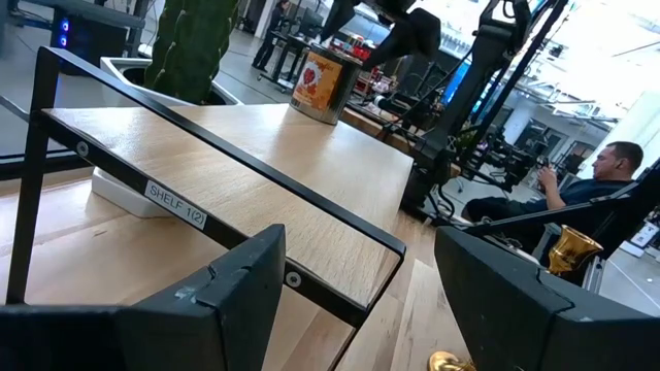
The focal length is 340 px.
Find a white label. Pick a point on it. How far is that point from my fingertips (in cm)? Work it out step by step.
Where the fingertips would meet: pixel (363, 246), depth ≈ 11.0 cm
White label: pixel (159, 195), depth ≈ 16.8 cm
Forward = object depth - fingertip depth = 16.8 - 11.0 = 5.8 cm
Right of the fingertips ≈ -9.8 cm
Down from the fingertips ≈ -1.5 cm
Straight-line distance = √(forward² + right² + down²) = √(5.8² + (-9.8)² + (-1.5)²) = 11.5 cm
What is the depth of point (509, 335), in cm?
7.0
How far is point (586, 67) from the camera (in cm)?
292.5
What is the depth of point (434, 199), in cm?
78.6
